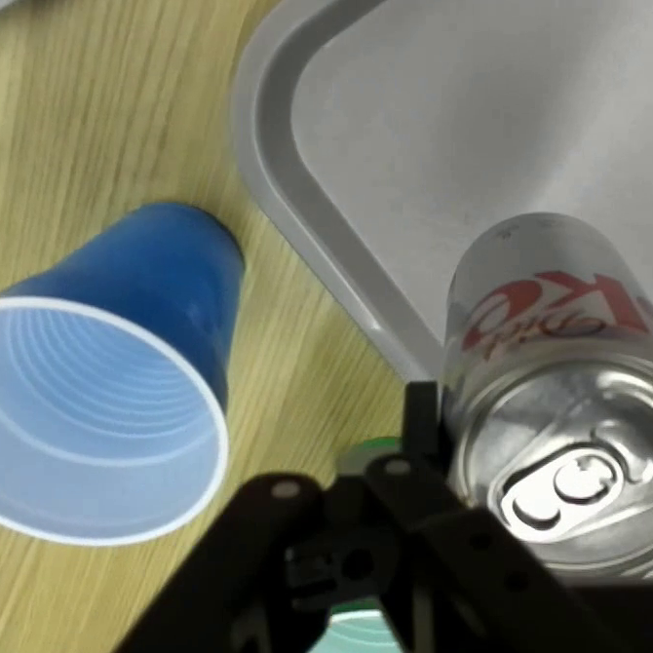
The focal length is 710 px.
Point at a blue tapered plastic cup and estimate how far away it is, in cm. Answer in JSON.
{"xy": [63, 378], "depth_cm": 26.8}
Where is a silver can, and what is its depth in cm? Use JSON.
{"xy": [579, 410], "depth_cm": 13.2}
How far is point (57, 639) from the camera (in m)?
0.449
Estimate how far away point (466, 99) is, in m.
0.274
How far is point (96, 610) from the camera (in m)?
0.434
